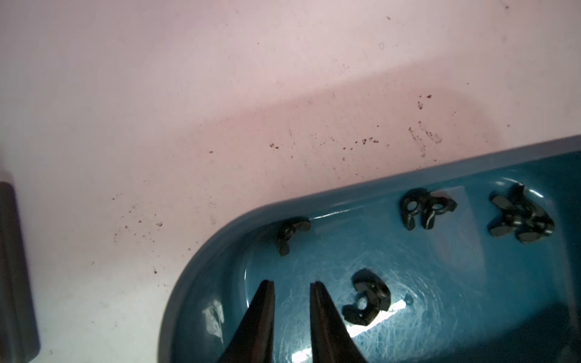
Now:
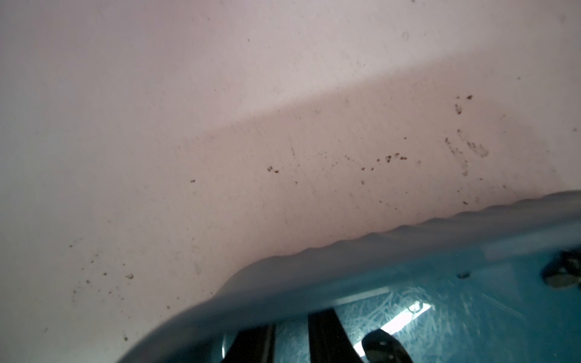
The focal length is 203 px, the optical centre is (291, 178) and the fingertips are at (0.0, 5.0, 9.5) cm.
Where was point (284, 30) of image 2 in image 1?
[287, 36]
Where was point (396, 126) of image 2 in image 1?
[371, 116]
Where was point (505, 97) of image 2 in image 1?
[457, 97]
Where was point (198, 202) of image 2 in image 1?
[214, 169]
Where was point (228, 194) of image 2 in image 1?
[238, 163]
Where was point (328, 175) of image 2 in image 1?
[317, 152]
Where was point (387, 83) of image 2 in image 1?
[366, 82]
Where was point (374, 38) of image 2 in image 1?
[357, 46]
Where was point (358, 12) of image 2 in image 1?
[345, 25]
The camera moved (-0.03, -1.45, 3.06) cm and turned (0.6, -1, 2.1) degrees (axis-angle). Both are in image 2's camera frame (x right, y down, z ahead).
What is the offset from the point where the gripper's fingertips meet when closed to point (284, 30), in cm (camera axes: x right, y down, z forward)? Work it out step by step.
Match in image 1: (287, 36)
Lens distortion: small
Without the rotation = (287, 36) rotated by (-0.6, 1, -2.1) degrees = (285, 39)
Disparity in y = 39 - 30 = 9 px, too small to triangulate
Estimated depth ≈ 11.2 cm
Right of the camera ≈ -0.3 cm
Down from the camera ≈ -7.7 cm
From the fingertips = (right, down, depth) - fingertips = (-0.3, -7.7, 11.2) - (0.0, 5.0, 9.5) = (-0.3, -12.7, 1.7) cm
Would closing now pinch that exact spot? no
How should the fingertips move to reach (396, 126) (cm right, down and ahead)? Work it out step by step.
Match in image 1: (371, 116)
Lens distortion: small
Without the rotation = (371, 116) rotated by (-0.6, 1, -2.1) degrees = (373, 115)
Disparity in x = 373 - 396 = -23 px
Pixels from centre = 373 - 291 = 82 px
Depth = (focal length * move right - pixels from centre * move ahead) / disparity = (203 * (-0.03) - 82 * 3.06) / (-23) = (-6.09 - 250.92) / (-23) = -257.01 / (-23) = 11.2 cm
Right of the camera ≈ 5.8 cm
Down from the camera ≈ -2.7 cm
From the fingertips = (right, down, depth) - fingertips = (5.8, -2.7, 11.2) - (0.0, 5.0, 9.5) = (5.8, -7.7, 1.7) cm
Would closing now pinch that exact spot? no
